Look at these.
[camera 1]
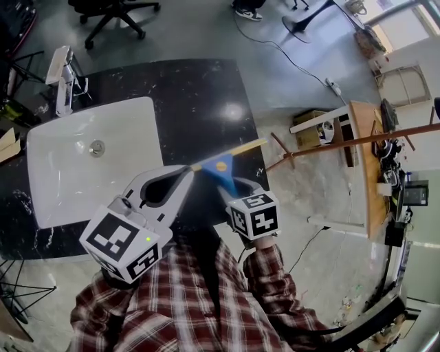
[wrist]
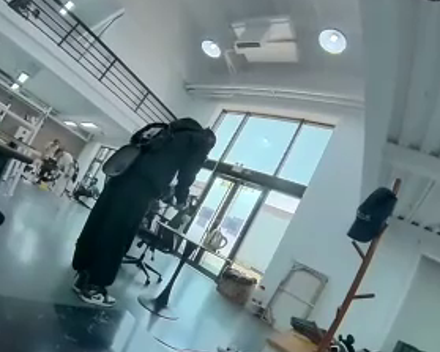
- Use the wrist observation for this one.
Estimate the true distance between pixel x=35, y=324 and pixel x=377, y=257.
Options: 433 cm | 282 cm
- 433 cm
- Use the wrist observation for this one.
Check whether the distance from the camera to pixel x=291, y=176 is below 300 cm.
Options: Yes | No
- No
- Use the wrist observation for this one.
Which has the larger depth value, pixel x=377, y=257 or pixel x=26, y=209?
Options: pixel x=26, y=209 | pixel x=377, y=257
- pixel x=377, y=257
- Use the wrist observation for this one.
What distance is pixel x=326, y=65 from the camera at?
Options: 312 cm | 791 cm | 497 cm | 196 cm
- 497 cm
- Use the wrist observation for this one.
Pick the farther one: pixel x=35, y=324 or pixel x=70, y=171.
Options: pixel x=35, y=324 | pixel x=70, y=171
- pixel x=70, y=171
